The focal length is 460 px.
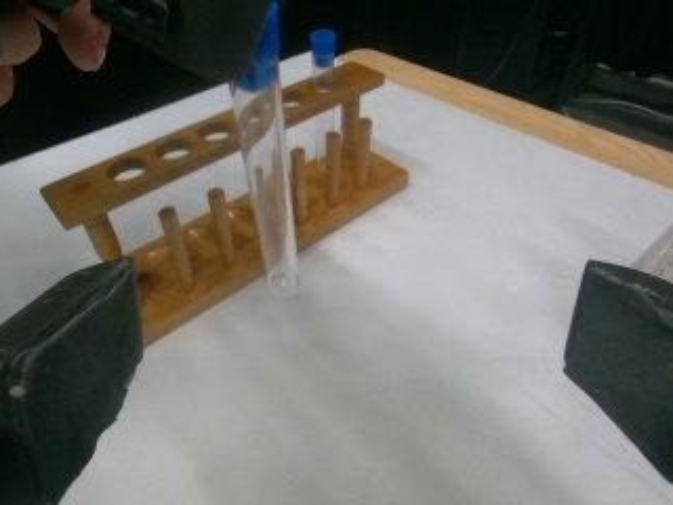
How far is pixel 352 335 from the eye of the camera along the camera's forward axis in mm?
272

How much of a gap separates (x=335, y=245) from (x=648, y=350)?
263 mm

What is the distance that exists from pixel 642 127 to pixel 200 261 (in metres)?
1.83

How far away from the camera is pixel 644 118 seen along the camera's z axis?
169.0 cm

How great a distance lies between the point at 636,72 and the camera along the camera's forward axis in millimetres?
1925

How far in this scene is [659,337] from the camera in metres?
0.07

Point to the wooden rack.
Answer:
[219, 190]

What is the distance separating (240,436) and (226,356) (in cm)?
4.9

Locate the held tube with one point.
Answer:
(268, 179)

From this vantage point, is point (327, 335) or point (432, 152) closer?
point (327, 335)

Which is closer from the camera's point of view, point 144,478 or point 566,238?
point 144,478

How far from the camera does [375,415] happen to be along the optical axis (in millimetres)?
236

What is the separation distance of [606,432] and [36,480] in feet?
0.83

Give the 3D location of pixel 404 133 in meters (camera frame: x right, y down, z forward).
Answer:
(0.064, -0.113, 0.440)

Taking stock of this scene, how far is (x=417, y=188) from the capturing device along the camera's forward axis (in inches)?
14.86

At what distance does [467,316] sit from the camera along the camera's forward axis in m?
0.28

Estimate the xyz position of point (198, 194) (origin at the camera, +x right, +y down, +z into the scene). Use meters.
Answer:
(-0.116, -0.048, 0.376)

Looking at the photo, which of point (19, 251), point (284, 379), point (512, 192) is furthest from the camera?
point (512, 192)

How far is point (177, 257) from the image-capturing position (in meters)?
0.26
